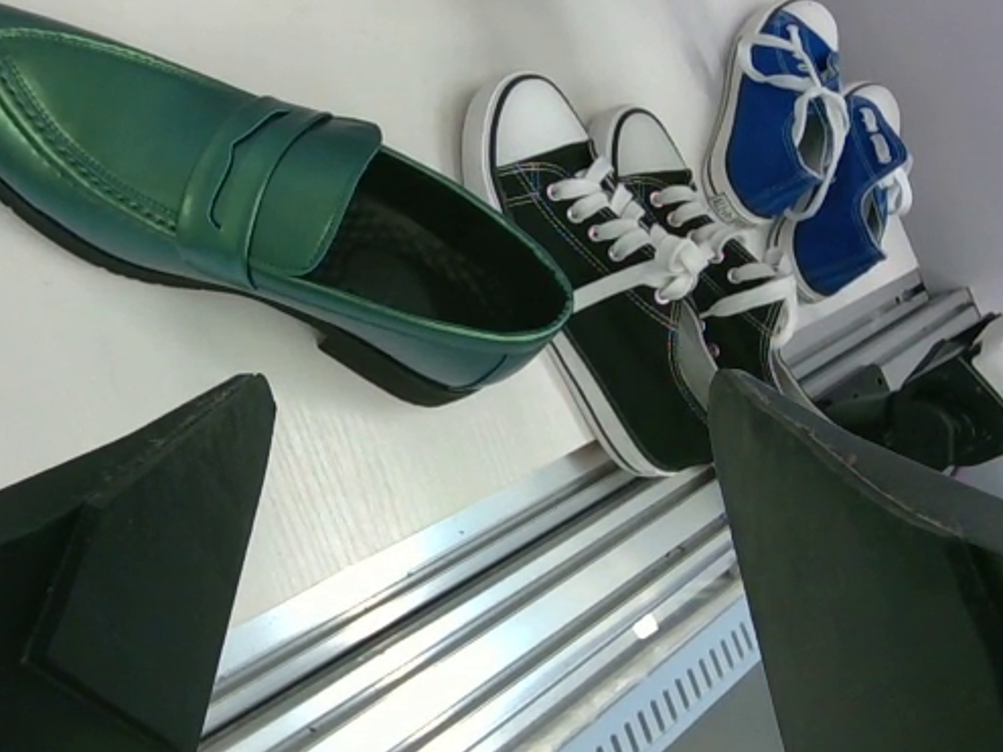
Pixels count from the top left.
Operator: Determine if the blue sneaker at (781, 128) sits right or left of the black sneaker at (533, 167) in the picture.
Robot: right
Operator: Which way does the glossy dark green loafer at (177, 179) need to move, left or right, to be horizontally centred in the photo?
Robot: right
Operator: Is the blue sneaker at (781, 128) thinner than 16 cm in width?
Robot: yes
